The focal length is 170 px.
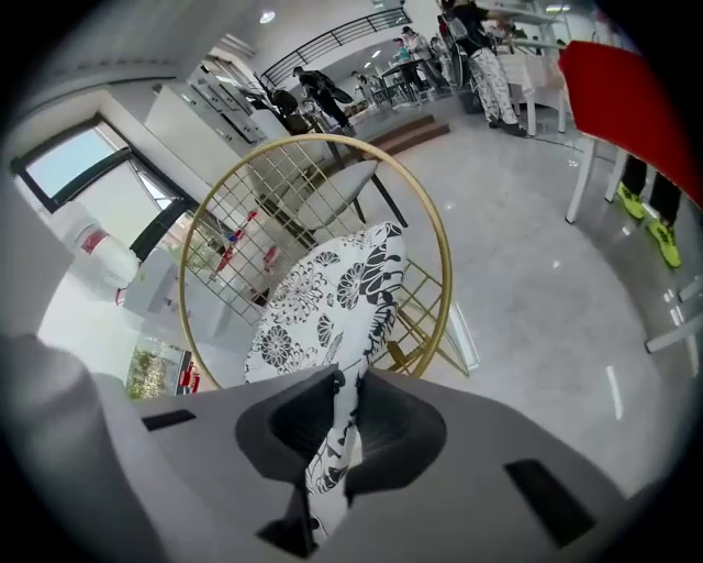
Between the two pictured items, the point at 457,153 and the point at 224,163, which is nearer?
the point at 224,163

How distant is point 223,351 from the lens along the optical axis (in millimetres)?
618

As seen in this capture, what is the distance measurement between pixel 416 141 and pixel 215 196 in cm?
205.2

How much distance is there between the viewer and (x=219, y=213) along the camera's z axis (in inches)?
49.40

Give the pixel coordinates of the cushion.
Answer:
(328, 296)

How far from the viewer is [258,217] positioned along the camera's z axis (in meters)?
1.184

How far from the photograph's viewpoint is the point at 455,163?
3.598ft

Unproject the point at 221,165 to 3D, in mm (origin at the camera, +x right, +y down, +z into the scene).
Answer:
(-992, -897, 937)

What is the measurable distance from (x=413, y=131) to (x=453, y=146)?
0.523m

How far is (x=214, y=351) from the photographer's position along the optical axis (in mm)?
588

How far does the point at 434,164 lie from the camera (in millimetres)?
1196

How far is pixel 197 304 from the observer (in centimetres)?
54.3

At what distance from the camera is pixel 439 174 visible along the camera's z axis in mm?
1119

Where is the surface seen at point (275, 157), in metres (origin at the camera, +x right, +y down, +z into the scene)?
(-0.351, -0.582, 0.638)

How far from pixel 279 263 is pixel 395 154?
5.462 ft

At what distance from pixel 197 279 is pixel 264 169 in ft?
1.880
